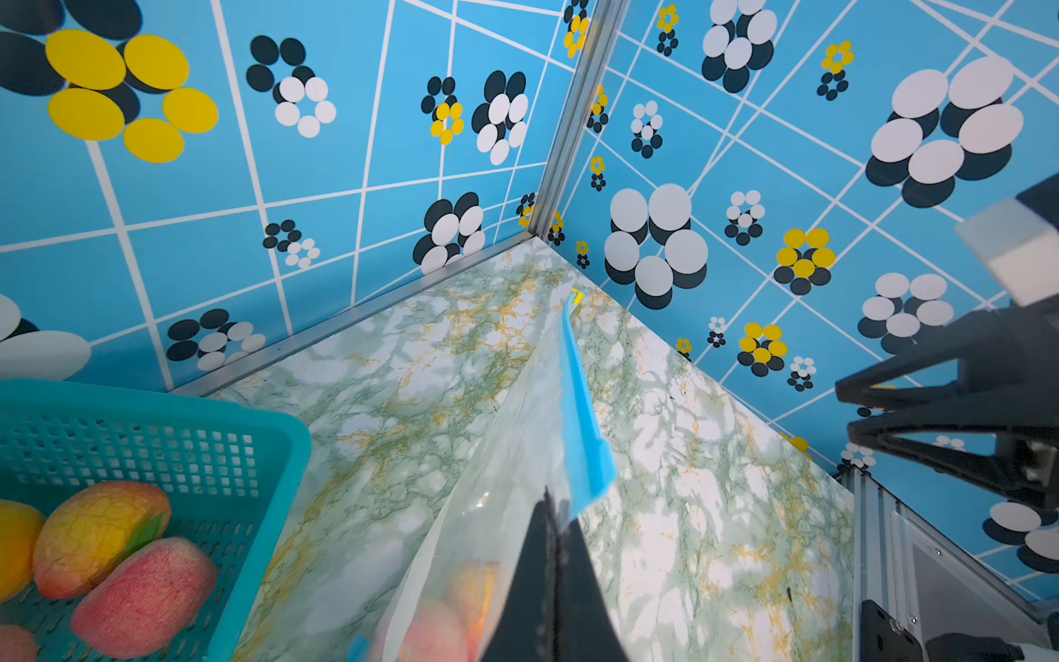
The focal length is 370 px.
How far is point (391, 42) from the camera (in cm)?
37.3
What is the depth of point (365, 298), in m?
0.56
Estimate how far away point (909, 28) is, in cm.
42.4
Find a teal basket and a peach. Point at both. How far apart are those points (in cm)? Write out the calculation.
Teal basket: pixel (226, 456), depth ≈ 31.4 cm
Peach: pixel (145, 603), depth ≈ 24.8 cm
Offset across the image ≈ 6.7 cm
Depth offset = 31.4 - 24.8 = 6.6 cm
Straight-line distance = √(offset across the image² + depth offset²) = √(6.7² + 6.6²) = 9.4 cm
